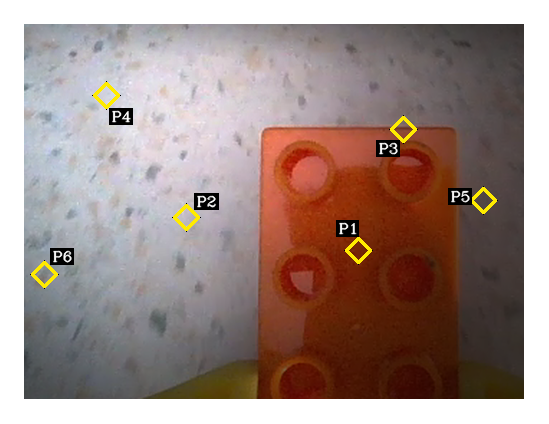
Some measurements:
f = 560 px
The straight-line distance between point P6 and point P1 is 6.4 centimetres.
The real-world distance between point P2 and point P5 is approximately 5.7 centimetres.
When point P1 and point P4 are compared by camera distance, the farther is point P4.
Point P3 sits 8.8 centimetres from the camera.
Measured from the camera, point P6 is 11.6 centimetres away.
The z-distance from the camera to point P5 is 10.1 centimetres.
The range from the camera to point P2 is 11.1 centimetres.
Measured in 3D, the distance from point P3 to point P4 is 6.1 centimetres.
